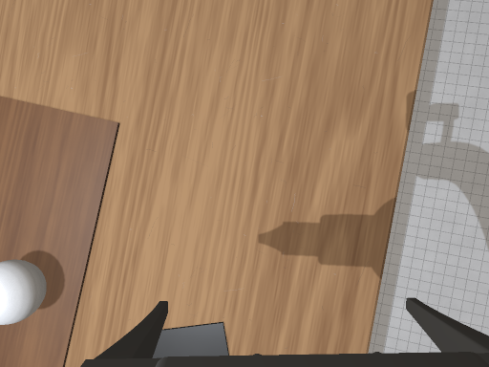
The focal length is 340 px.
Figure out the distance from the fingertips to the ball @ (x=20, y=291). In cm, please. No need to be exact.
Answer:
Approx. 21 centimeters
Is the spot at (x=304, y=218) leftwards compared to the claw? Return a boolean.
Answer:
False
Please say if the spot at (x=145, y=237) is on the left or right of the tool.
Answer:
Left
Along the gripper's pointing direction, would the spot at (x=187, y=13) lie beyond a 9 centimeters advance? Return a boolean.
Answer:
True
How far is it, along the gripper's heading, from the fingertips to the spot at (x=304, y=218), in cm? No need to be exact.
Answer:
Approx. 10 centimeters
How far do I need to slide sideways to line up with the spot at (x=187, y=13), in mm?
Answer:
Left 63 millimeters
